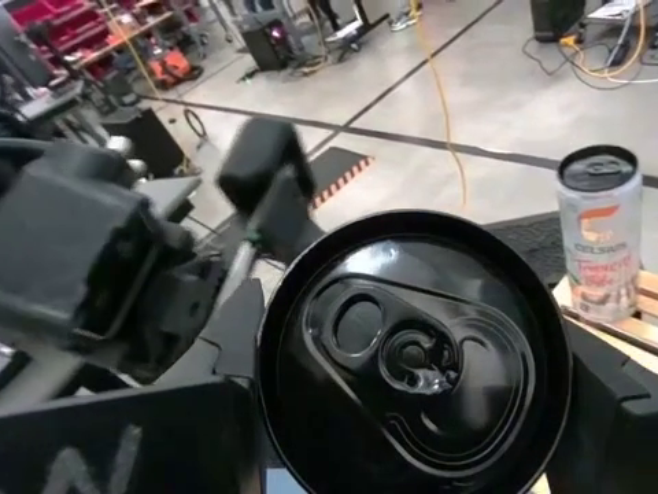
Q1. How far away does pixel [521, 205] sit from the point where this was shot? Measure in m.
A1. approximately 1.904 m

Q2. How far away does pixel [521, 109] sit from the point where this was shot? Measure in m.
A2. approximately 2.452 m

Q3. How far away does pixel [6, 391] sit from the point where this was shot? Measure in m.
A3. approximately 0.885 m

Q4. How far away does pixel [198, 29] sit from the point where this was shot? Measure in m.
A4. approximately 5.473 m

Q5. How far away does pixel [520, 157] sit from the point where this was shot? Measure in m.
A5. approximately 2.151 m

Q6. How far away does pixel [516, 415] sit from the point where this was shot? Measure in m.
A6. approximately 0.074 m

